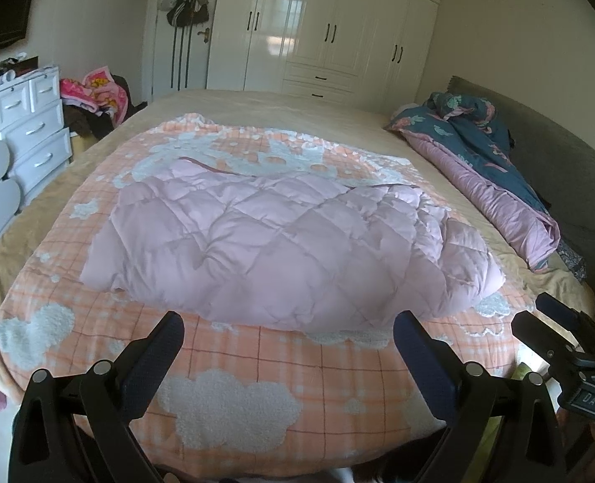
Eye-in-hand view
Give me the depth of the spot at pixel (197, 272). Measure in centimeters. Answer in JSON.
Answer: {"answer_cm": 21.9}
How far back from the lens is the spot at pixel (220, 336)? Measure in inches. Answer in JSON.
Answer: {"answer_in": 10.9}
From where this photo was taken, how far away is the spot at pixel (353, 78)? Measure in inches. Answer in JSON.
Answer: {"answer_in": 93.8}
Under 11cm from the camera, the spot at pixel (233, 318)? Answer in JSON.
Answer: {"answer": false}
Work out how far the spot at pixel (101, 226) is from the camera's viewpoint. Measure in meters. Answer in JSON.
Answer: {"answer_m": 0.358}
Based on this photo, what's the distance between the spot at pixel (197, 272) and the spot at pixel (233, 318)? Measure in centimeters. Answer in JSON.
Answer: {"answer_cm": 5.9}
